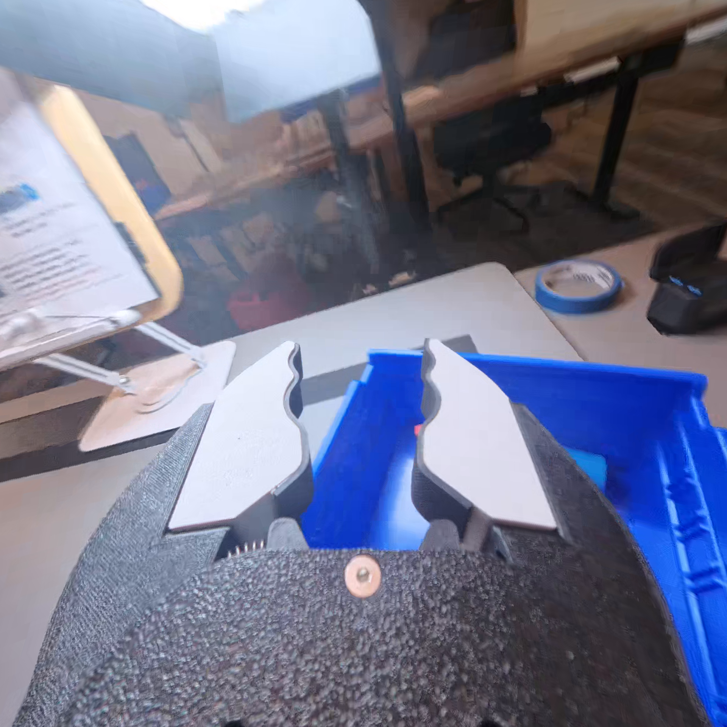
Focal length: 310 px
less depth (the bin at 590,413 vs the grey desk at 393,311):
bin
farther from camera (the surface at 469,409 vs the surface at 681,171):
surface at 681,171
the surface at 643,140 camera depth (feet):
7.1
the surface at 379,509 distance from viewpoint (feet):
0.9
the surface at 428,93 observed depth (feet):
5.0
the surface at 253,157 range from camera (feet):
4.2
